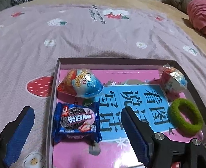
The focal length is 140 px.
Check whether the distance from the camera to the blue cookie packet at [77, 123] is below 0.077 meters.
nope
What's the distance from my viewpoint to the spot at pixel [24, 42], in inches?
around 13.3 inches
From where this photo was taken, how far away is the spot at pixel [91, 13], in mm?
around 561 millimeters
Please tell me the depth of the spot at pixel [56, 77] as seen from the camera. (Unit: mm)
around 250 millimeters
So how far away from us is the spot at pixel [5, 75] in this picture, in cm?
around 24.9 centimeters
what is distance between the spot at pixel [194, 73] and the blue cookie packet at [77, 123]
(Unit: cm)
around 37.0 centimeters
